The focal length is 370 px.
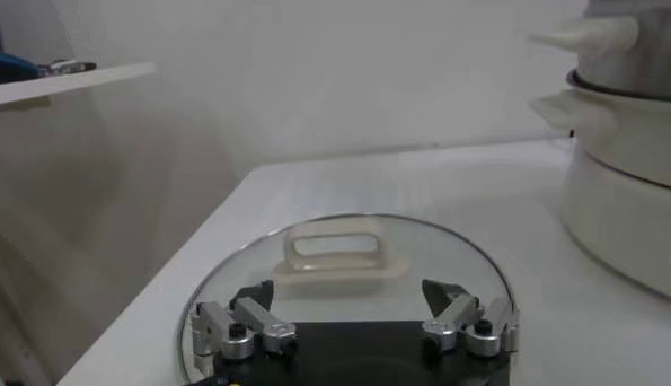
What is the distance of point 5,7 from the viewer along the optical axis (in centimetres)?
66.0

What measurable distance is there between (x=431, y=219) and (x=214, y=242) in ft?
0.860

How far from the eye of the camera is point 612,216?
29.3 centimetres

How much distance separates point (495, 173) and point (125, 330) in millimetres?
491

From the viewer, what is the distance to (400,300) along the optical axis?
12.32 inches

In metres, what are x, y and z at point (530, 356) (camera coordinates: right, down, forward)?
(0.133, 0.111, 0.250)

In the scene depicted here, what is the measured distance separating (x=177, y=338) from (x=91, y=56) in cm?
62.4

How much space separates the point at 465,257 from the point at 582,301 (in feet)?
0.322

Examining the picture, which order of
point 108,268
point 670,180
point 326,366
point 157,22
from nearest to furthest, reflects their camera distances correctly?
point 326,366 < point 670,180 < point 157,22 < point 108,268

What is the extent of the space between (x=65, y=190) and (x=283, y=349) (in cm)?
87.9

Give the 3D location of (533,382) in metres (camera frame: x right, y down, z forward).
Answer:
(0.126, 0.120, 0.233)

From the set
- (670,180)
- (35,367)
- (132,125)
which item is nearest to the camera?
(670,180)

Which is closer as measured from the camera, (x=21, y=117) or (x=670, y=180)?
(x=670, y=180)

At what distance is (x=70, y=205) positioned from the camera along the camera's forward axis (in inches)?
32.40

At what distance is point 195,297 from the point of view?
349 mm

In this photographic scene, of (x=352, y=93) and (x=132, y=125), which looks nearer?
(x=352, y=93)

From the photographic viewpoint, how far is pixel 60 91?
0.405 meters

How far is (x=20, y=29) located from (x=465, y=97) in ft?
2.668

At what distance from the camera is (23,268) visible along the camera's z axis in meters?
0.921

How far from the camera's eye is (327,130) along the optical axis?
2.240ft

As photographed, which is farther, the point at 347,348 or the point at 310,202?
the point at 310,202

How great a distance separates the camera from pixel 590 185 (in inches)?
12.48

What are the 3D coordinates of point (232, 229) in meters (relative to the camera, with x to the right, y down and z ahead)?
(-0.133, 0.047, 0.476)
